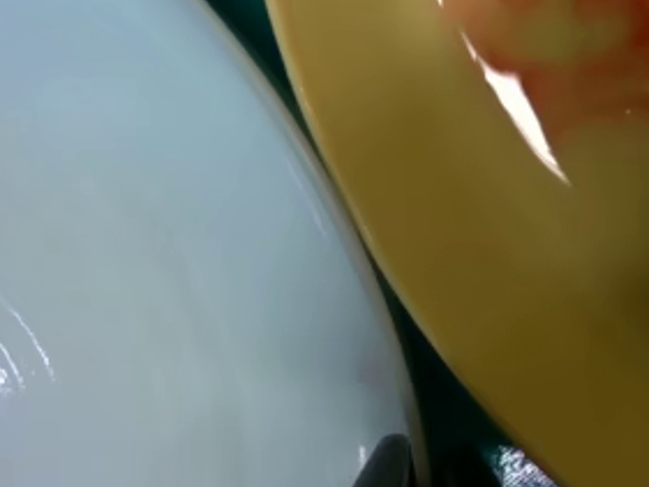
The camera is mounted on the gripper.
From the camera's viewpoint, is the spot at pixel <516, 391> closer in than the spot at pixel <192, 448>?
yes
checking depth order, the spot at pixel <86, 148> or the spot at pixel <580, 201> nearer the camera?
spot at pixel <580, 201>
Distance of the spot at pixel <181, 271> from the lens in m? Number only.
0.11
